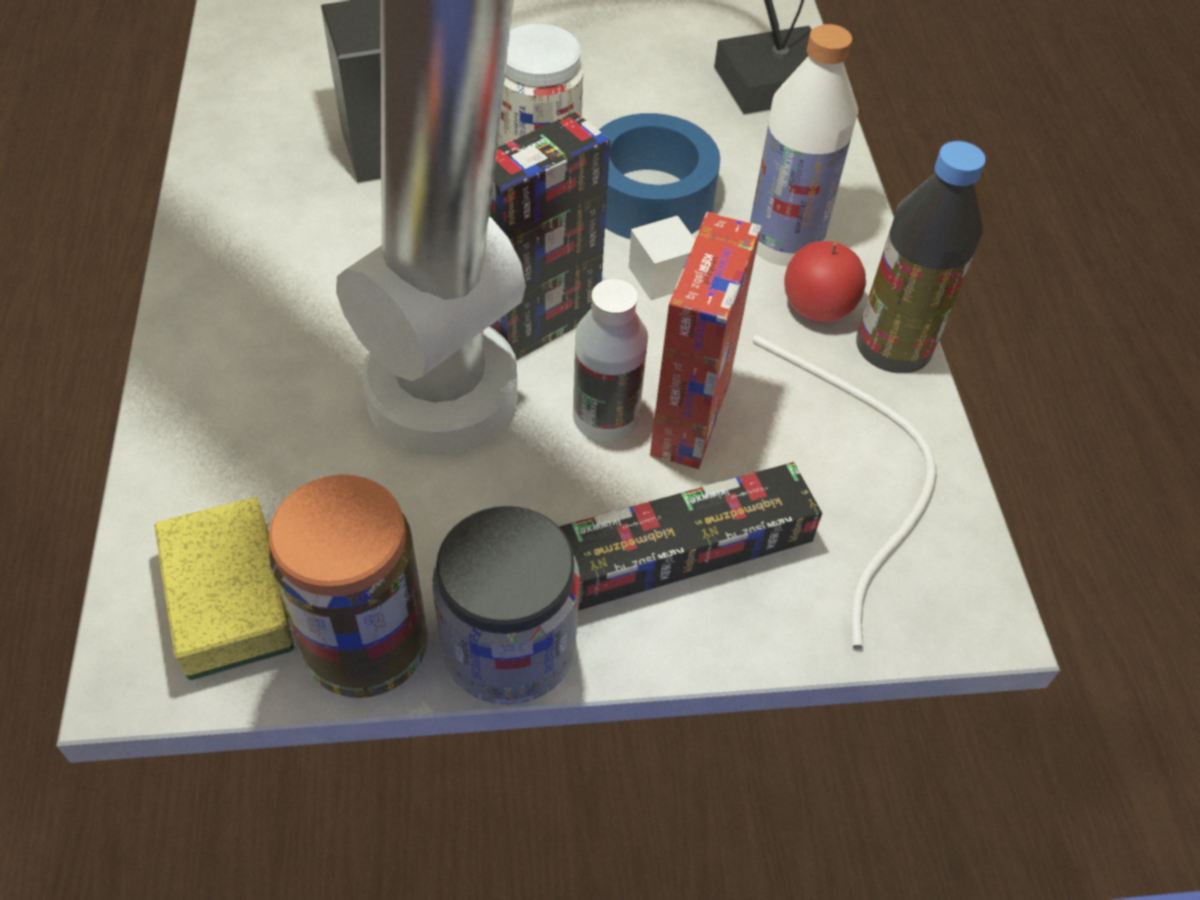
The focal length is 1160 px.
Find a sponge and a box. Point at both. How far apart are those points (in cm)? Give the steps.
Sponge: pixel (221, 589), depth ≈ 73.3 cm
Box: pixel (691, 533), depth ≈ 76.9 cm
Gap across the image ≈ 30.1 cm
Depth gap = 76.9 - 73.3 = 3.6 cm
Straight-line distance = √(gap across the image² + depth gap²) = √(30.1² + 3.6²) = 30.3 cm
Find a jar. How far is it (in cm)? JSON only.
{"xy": [506, 604], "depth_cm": 65.4}
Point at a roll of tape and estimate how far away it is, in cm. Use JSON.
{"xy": [665, 155], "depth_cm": 102.9}
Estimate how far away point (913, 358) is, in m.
0.897
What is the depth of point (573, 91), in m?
0.914
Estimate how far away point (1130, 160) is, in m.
2.567
